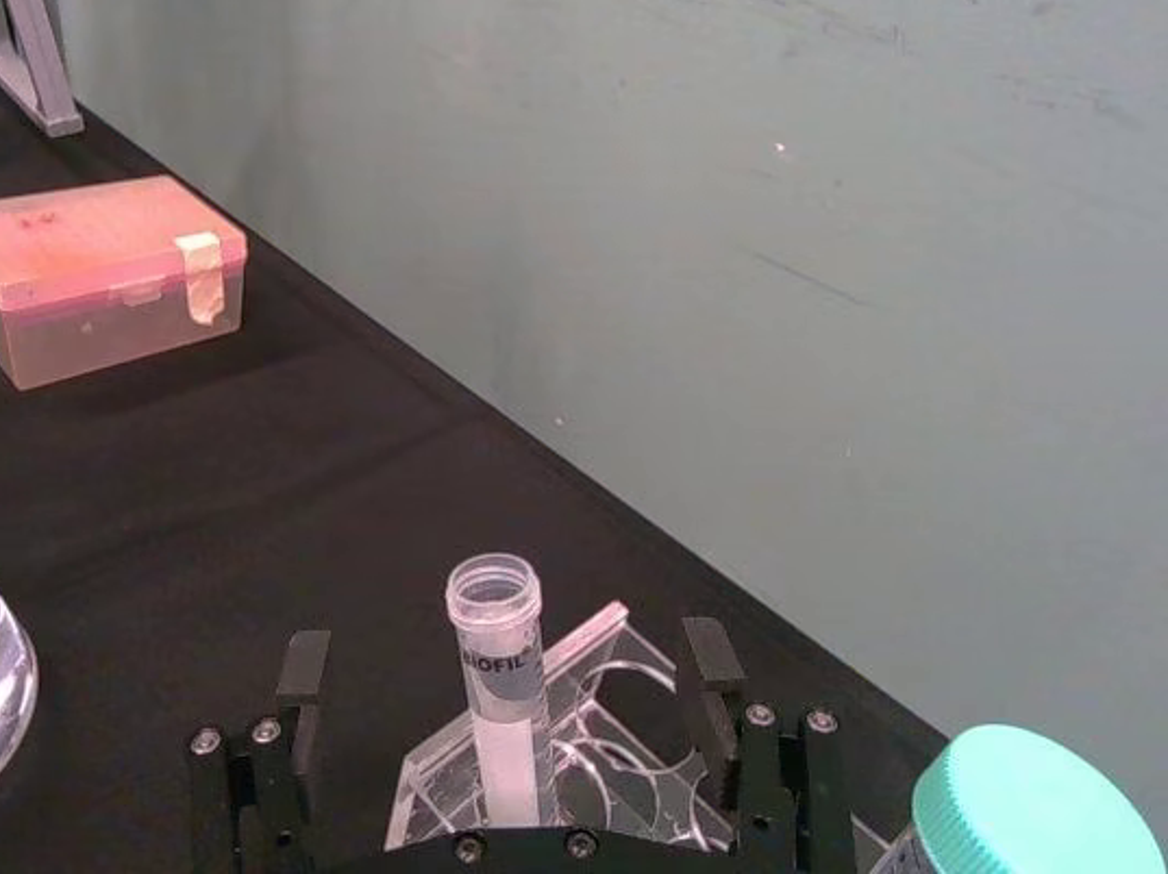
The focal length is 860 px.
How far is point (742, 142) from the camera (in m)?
0.66
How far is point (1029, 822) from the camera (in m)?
0.14
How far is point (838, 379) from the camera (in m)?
0.66
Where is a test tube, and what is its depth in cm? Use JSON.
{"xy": [494, 590], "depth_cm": 17.4}
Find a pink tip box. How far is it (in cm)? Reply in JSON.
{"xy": [88, 277], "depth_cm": 36.6}
